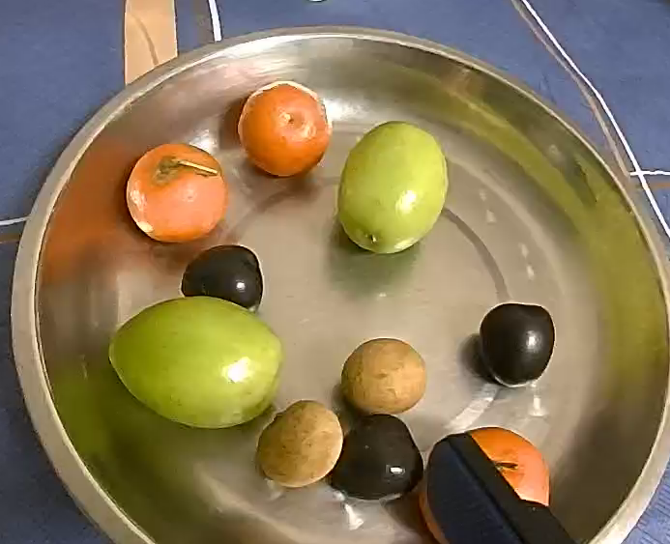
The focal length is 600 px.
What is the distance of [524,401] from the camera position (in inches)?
8.14

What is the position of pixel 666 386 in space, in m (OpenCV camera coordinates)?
(0.118, 0.038, 0.182)

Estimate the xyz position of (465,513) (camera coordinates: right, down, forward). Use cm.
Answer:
(2.5, 4.2, 9.8)

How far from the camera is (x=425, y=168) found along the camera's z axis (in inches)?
8.09

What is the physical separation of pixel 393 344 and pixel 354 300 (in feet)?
0.114

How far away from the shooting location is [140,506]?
145 millimetres

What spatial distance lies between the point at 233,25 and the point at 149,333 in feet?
0.600

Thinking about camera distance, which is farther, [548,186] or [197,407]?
[548,186]

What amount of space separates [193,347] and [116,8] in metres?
0.214

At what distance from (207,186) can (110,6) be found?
159 millimetres

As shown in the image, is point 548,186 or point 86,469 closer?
point 86,469

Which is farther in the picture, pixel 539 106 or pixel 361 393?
pixel 539 106

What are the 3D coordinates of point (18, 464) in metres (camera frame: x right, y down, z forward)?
(-0.099, 0.063, 0.164)

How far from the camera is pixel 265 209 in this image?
231 mm

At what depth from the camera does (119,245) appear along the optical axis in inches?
8.04

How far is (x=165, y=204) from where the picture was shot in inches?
7.72

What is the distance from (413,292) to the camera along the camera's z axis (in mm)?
222

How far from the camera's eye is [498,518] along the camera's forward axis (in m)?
0.087

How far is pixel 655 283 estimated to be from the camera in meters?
0.205

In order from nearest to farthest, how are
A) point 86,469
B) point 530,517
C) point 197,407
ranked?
point 530,517
point 86,469
point 197,407

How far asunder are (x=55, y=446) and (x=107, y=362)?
4.3 cm

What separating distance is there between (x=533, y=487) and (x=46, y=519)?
146mm

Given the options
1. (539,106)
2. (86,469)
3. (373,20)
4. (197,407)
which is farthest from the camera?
(373,20)
